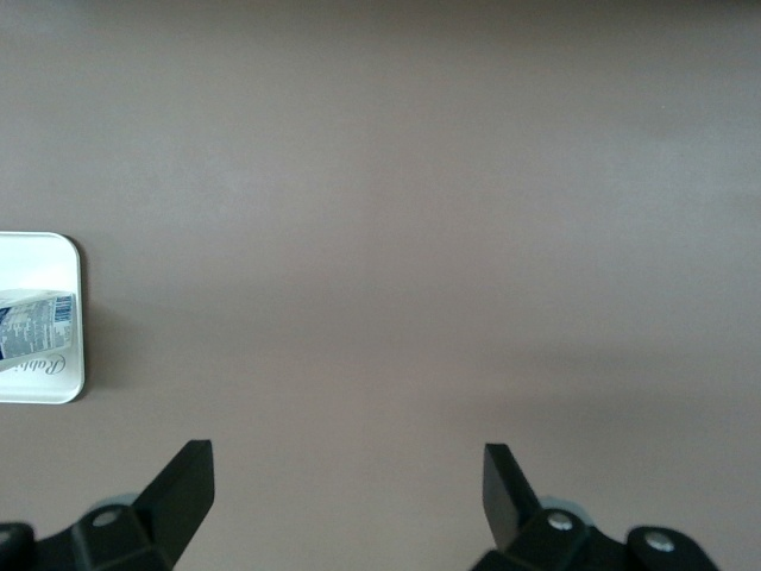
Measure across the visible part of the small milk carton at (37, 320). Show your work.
Actual size ≈ 7.7 cm
Opposite edges: (37, 290), (37, 356)
Size in the image = 356 - 290 = 66 px
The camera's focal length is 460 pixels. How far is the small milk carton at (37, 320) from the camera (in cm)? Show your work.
Distance = focal length * actual size / size in the image = 460 * 7.7 / 66 = 53.7 cm
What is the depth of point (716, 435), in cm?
58.6
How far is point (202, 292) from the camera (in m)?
0.582
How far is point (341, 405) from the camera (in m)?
0.592
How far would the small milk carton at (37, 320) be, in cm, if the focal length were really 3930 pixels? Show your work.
Distance = focal length * actual size / size in the image = 3930 * 7.7 / 66 = 458.5 cm
